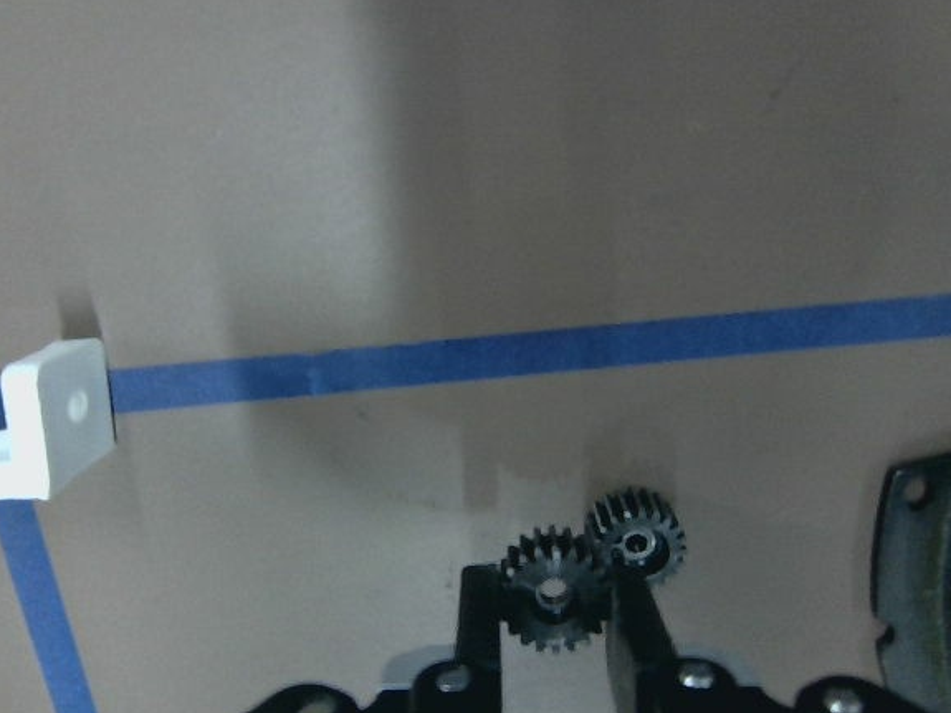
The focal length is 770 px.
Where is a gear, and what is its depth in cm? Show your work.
Position in the image: (632, 526)
Edges: (611, 493), (662, 578)
Size in pixels = √((662 - 611)² + (578 - 493)²) = 99 px
Actual size ≈ 2.2 cm
Distance from the camera = focal length × actual size / size in pixels = 770 × 2.2 / 99 = 17.1 cm
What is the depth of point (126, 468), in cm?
17.0
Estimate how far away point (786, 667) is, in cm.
19.5
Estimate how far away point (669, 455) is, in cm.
17.6
